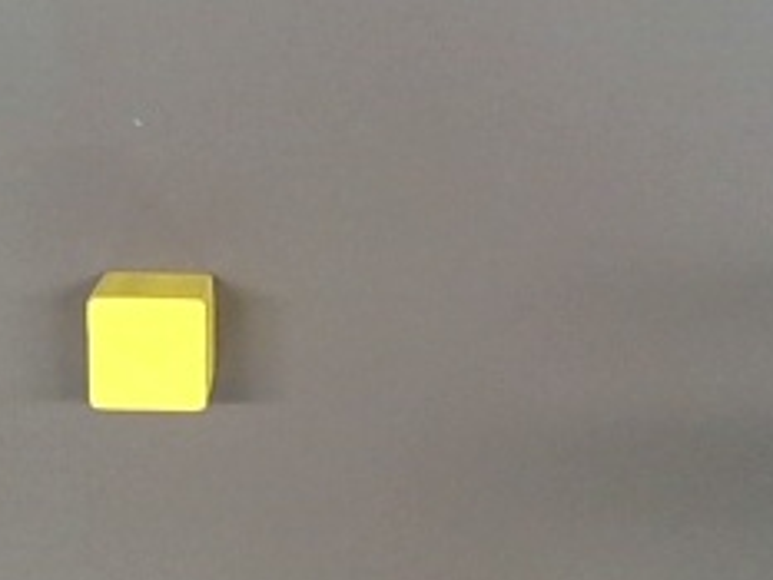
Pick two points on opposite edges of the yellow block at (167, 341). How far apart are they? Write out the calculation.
True size: about 5.1 cm
Endpoints: (91, 341), (213, 341)
Apparent size = 213 - 91 = 122 px
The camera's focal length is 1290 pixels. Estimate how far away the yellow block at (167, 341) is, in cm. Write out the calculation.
Distance from the camera = focal length * true size / apparent size = 1290 * 5.1 / 122 = 53.9 cm
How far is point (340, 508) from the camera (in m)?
0.609
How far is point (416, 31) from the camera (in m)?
0.562
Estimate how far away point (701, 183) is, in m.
0.579
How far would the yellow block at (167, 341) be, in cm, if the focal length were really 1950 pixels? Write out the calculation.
Distance from the camera = focal length * true size / apparent size = 1950 * 5.1 / 122 = 81.5 cm
